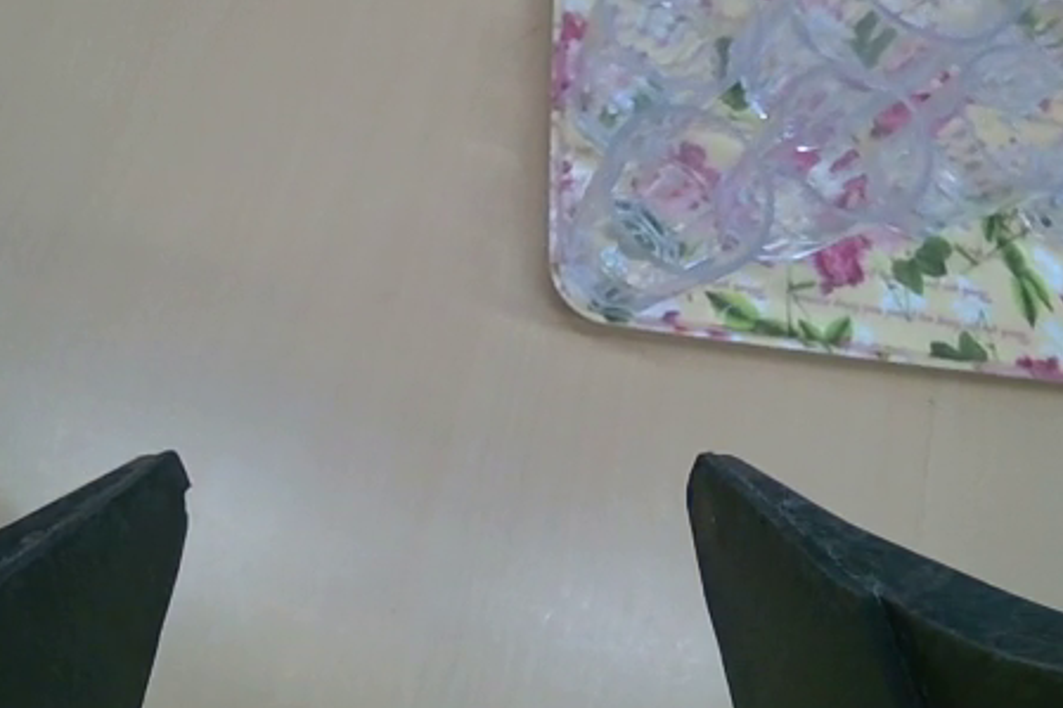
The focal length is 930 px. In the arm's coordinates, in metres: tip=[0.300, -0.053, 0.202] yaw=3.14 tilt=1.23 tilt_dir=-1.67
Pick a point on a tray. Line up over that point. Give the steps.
Tray: pixel (893, 301)
Spot straight below the gripper: (323, 589)
Error right in the image ≈ 0.245 m
Error up in the image ≈ 0.127 m
Image right, in the arm's axes = (cos(yaw), sin(yaw)) = (cos(3.14), sin(3.14)) = (-1.000, 0.002)
Image up, in the arm's axes = (-sin(yaw), cos(yaw)) = (-0.002, -1.000)
Move = error right × image right + error up × image up = 0.245 × (-1.000, 0.002) + 0.127 × (-0.002, -1.000) = (-0.245, -0.127) m
Target = tip + move = (0.300, -0.053) + (-0.245, -0.127) = (0.055, -0.180) m
Length of the move = √((-0.245)² + (-0.127)²) = 0.276 m
Lined up to begin with (within 0.02 m)? 0.276 ≥ 0.02, so no
